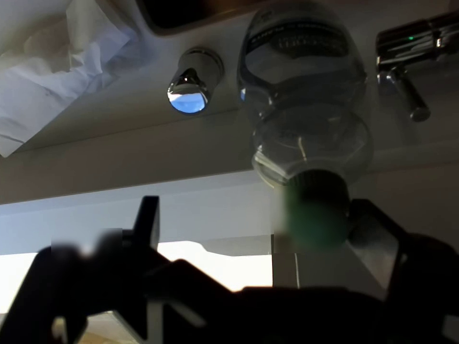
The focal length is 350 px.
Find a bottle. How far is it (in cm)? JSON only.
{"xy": [302, 78], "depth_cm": 20.7}
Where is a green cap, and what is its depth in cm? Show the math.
Position in the image: (317, 199)
Endpoints: (316, 170), (318, 249)
Apparent size = sqrt((318 - 316)^2 + (249 - 170)^2) = 79 px
Actual size ≈ 3.7 cm
Distance = focal length * actual size / apparent size = 350 * 3.7 / 79 = 16.4 cm
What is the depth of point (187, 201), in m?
0.350
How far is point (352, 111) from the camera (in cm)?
19.2
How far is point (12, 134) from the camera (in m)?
0.401
